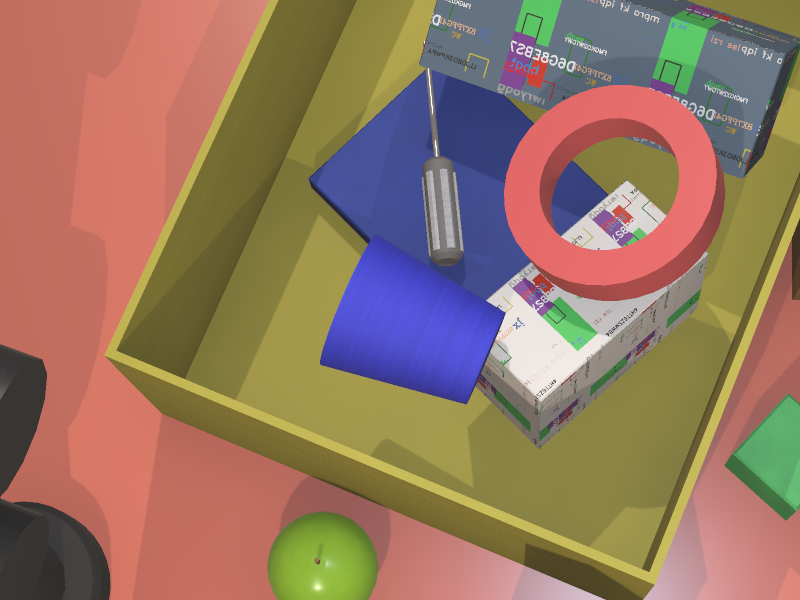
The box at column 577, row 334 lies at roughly 104.6 centimeters from the camera.
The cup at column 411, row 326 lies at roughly 99.2 centimeters from the camera.
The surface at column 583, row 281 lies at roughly 102.5 centimeters from the camera.
